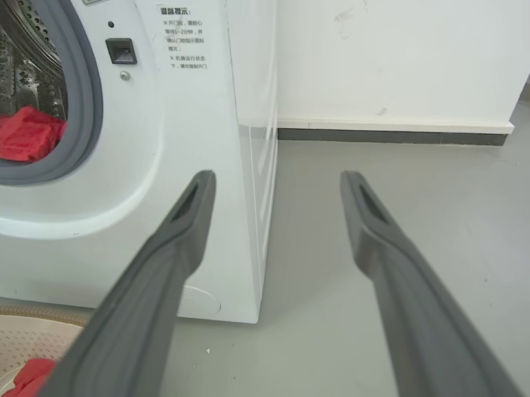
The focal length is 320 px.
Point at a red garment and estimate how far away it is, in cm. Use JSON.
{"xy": [20, 136], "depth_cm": 39.5}
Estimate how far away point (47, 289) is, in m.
0.53
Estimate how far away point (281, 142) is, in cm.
102.4
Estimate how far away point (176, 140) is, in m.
0.31
